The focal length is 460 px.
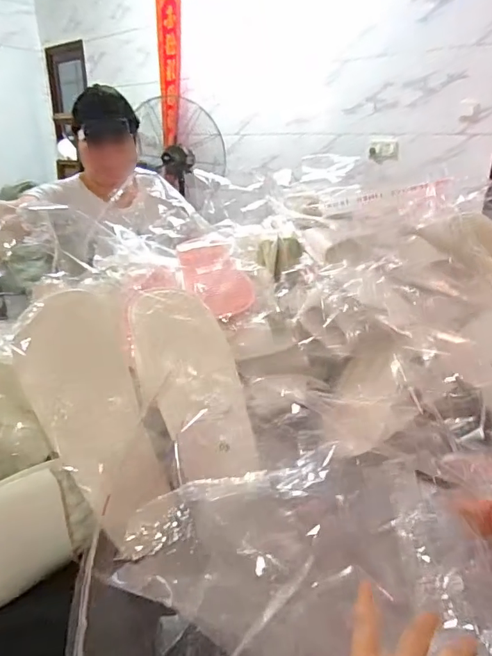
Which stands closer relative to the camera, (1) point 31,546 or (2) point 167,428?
(1) point 31,546

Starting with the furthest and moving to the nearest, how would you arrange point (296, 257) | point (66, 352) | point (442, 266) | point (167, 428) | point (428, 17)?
point (428, 17) > point (442, 266) > point (296, 257) > point (167, 428) > point (66, 352)

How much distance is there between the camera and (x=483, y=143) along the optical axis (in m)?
2.26

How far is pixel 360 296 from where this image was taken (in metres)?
0.66

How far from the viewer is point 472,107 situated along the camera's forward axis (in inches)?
88.63

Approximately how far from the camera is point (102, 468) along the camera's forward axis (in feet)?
1.54

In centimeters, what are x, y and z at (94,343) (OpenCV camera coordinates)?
(-16.4, 1.7, 50.0)

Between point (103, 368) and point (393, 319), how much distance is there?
0.47 metres

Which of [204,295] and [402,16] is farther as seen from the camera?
[402,16]

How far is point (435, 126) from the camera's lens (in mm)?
2406

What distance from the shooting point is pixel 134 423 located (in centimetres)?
50.9

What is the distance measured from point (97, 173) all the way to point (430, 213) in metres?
0.82

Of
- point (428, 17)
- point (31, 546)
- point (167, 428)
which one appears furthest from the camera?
point (428, 17)

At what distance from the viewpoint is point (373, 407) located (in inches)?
25.77

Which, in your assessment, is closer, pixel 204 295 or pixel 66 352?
pixel 66 352

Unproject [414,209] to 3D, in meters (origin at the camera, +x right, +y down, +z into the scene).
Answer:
(0.329, -0.231, 0.901)

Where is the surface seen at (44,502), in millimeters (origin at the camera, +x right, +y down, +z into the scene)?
(-187, 162, 428)

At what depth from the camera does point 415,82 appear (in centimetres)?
237.7

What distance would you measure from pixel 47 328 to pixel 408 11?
263.3 cm

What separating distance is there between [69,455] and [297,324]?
13.96 inches

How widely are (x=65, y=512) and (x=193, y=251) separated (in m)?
0.44

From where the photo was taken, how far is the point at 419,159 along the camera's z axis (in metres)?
2.51

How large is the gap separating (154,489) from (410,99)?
100.32 inches
